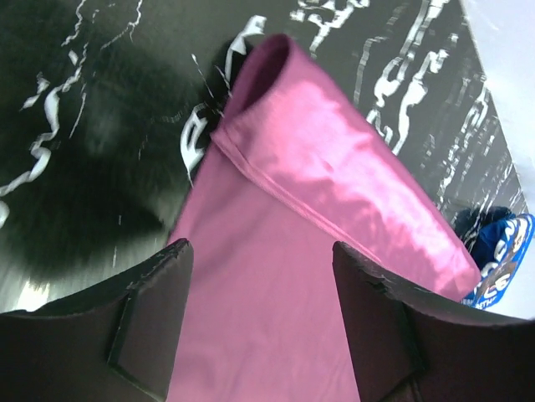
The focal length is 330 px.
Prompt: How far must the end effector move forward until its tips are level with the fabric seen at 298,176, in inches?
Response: Around 2.3 inches.

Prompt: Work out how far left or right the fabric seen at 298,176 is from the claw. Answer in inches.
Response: 0.8 inches right.

